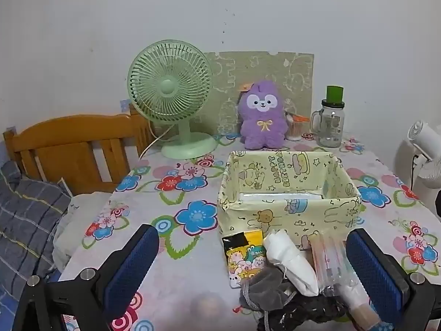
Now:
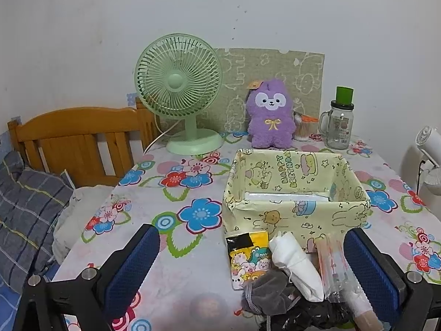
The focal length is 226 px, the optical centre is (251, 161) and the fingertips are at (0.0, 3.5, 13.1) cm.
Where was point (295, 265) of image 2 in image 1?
[289, 261]
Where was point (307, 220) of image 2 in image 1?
[300, 218]
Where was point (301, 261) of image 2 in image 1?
[295, 257]
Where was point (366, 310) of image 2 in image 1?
[361, 303]
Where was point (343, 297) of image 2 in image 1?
[337, 291]
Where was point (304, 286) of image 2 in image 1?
[299, 282]
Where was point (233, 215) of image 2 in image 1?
[228, 215]
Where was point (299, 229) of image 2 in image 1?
[293, 226]
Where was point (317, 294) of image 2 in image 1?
[312, 289]
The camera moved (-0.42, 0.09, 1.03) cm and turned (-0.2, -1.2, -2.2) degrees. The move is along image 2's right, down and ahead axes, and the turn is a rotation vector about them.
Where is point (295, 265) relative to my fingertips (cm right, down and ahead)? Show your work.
In image 1: (289, 261)
Lens distortion: too large to triangulate
Depth ≈ 21.3 cm
Right of the camera ≈ 4.6 cm
Down from the camera ≈ 10.7 cm
From the fingertips = (right, down, depth) - fingertips = (4.6, 10.7, 21.3) - (0.0, 3.5, 13.1) = (4.6, 7.2, 8.2) cm
Between the fingers? no
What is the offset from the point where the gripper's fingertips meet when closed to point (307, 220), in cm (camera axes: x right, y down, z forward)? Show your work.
In image 1: (300, 218)
Lens distortion: small
With the camera's turn undone = (300, 218) rotated by (0.2, 1.2, 2.2) degrees = (303, 219)
Parallax in x = 303 - 307 = -4 px, too small to triangulate
Depth ≈ 27.7 cm
Right of the camera ≈ 7.3 cm
Down from the camera ≈ 7.5 cm
From the fingertips = (right, down, depth) - fingertips = (7.3, 7.5, 27.7) - (0.0, 3.5, 13.1) = (7.3, 4.0, 14.6) cm
Between the fingers? no
